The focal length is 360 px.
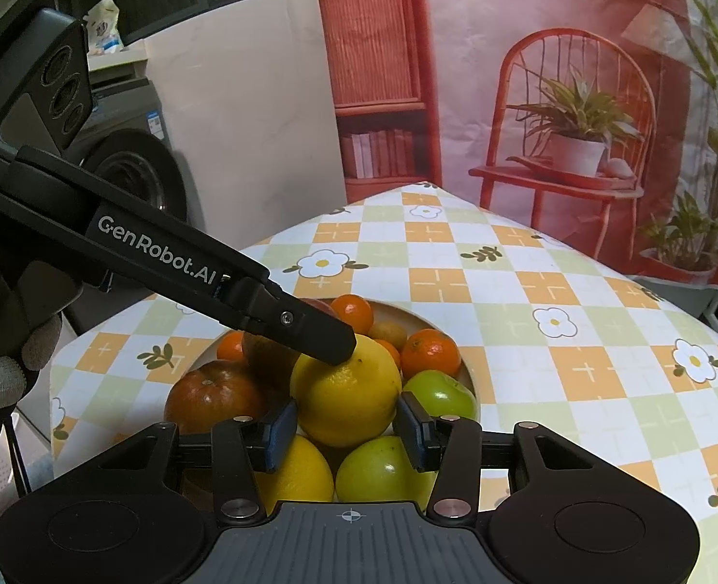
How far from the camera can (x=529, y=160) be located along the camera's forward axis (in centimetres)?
68.9

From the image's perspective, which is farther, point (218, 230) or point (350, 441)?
point (218, 230)

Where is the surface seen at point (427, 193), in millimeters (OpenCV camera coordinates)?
(105, -151, 535)

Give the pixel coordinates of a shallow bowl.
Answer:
[464, 373]

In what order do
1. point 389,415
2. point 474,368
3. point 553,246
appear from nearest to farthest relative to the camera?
1. point 389,415
2. point 474,368
3. point 553,246

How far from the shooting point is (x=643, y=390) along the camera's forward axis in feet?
0.680

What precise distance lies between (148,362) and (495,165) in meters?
0.733

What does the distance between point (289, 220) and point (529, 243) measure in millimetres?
939

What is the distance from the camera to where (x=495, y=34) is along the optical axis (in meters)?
0.540

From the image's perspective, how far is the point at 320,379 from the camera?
134 mm

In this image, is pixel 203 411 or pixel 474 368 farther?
pixel 474 368

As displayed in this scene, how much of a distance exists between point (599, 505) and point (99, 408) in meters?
0.333

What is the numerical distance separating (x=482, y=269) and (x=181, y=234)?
32.2cm

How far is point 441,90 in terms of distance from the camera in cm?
63.2

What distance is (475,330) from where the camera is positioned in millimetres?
281

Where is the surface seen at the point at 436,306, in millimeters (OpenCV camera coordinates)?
(68, 12, 311)

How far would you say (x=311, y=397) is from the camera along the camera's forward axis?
13.5 cm

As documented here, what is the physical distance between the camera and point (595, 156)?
0.641m

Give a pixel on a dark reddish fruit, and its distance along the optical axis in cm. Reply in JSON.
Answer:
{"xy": [214, 400], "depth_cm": 17.0}
